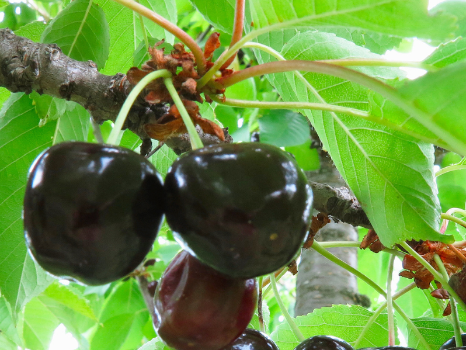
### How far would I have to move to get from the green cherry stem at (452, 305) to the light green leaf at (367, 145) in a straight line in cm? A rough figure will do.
4 cm.

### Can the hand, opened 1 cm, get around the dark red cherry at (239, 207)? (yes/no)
No.

